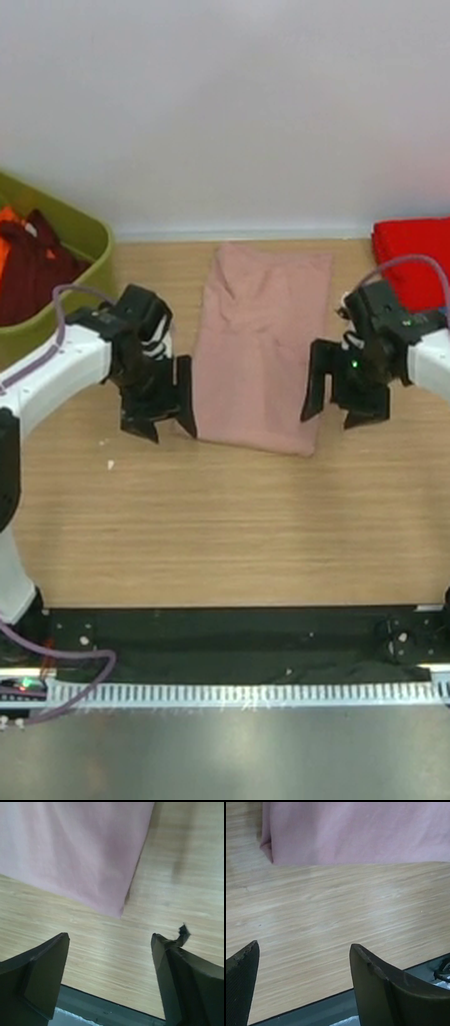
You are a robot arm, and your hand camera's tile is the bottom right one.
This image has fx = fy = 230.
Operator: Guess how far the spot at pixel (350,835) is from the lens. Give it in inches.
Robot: Depth: 6.4 inches.
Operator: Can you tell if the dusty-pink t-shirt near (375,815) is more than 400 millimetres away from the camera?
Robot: No.
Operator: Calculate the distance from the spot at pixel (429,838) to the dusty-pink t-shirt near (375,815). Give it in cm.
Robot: Around 5.5 centimetres.
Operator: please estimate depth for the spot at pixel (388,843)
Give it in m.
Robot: Roughly 0.177 metres from the viewpoint.
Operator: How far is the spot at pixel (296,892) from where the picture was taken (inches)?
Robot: Somewhere near 7.9 inches.
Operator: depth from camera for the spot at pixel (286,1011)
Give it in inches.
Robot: Close to 13.6 inches.
